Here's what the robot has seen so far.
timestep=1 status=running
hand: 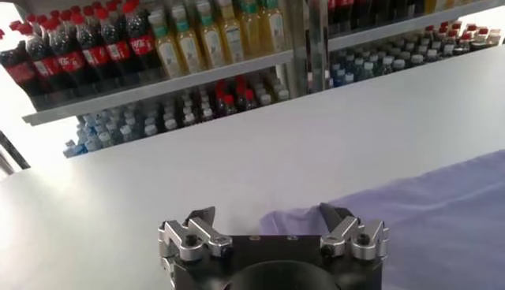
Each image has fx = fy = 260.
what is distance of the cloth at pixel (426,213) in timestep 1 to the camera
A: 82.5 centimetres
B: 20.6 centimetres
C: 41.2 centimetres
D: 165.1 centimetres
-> B: 20.6 centimetres
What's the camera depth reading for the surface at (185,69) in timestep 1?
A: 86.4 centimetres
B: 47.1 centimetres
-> A: 86.4 centimetres
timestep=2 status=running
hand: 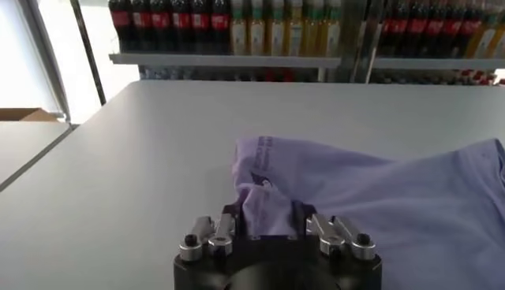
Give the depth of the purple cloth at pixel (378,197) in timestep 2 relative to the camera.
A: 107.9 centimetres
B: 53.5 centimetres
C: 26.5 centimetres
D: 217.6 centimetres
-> C: 26.5 centimetres
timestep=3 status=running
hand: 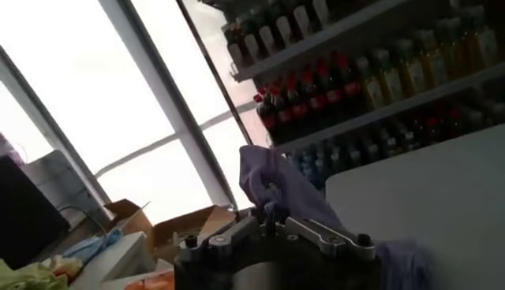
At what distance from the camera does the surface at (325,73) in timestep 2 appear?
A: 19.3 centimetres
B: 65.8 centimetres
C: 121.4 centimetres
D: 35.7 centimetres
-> C: 121.4 centimetres
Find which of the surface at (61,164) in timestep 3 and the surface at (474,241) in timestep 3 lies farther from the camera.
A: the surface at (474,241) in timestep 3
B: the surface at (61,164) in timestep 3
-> B: the surface at (61,164) in timestep 3
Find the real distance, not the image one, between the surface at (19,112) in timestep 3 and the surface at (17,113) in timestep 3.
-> 2.2 centimetres
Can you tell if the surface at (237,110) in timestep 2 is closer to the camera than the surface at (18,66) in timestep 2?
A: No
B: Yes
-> B: Yes
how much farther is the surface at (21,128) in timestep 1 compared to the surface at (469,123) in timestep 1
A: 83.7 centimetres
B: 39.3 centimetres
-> A: 83.7 centimetres
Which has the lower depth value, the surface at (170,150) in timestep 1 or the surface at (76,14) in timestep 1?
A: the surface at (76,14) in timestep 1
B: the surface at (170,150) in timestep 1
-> B: the surface at (170,150) in timestep 1
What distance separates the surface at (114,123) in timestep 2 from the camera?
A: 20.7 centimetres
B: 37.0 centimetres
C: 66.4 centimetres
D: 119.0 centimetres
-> B: 37.0 centimetres
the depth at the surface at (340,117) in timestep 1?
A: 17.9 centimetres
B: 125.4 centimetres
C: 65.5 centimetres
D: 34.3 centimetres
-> D: 34.3 centimetres
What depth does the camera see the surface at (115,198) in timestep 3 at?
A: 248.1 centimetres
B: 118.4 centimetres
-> A: 248.1 centimetres
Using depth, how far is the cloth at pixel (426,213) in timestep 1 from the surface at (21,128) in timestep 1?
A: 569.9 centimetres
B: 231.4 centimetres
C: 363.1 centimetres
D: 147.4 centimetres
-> D: 147.4 centimetres
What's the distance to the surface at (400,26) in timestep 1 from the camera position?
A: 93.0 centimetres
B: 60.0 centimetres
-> A: 93.0 centimetres
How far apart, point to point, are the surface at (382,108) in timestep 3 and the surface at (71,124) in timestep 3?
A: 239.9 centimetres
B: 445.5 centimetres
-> A: 239.9 centimetres
